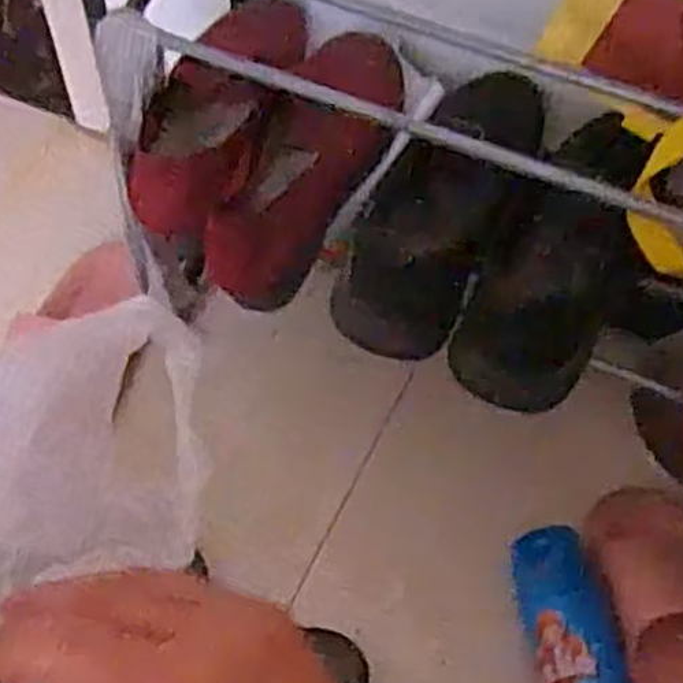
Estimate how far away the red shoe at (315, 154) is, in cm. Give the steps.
Edge pixels: (382, 37), (234, 300)
Actual size parallel to the image plane ≈ 23.2 cm
Size in the image = √((382 - 234)² + (300 - 37)²) = 302 px
Focal length ≈ 950 px
Depth = focal length · actual size / size in the image = 950 · 23.2 / 302 = 73.0 cm
